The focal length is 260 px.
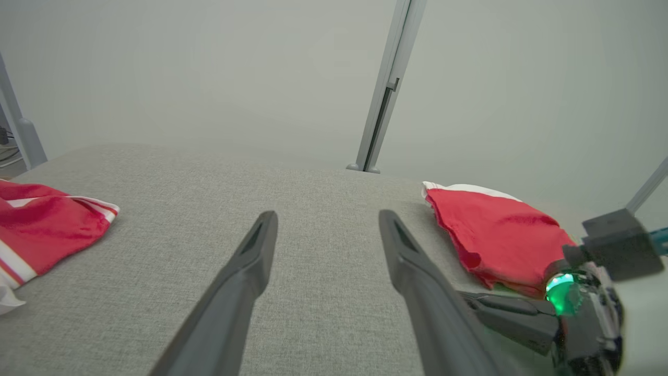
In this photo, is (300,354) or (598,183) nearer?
(300,354)

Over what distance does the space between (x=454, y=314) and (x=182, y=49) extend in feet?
2.594

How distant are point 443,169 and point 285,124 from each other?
0.521 metres

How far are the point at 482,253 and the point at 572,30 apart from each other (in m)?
0.775

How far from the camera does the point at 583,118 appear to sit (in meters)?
0.751

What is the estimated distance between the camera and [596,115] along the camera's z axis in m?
0.746

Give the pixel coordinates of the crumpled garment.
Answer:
(47, 230)

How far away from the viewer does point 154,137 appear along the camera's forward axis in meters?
0.725

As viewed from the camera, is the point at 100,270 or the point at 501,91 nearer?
the point at 100,270

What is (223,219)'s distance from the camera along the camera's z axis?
0.893 ft

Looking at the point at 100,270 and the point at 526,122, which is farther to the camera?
the point at 526,122

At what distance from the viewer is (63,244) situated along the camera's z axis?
199 mm

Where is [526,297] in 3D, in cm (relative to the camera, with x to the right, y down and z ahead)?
(19.4, 10.1, 25.3)

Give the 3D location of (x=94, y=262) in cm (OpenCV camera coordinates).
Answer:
(-19.7, 5.3, 20.1)

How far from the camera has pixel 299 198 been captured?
33.4cm

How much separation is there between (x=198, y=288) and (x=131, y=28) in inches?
28.14

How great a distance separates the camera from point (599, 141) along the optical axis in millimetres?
791

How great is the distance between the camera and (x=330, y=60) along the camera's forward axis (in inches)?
25.73
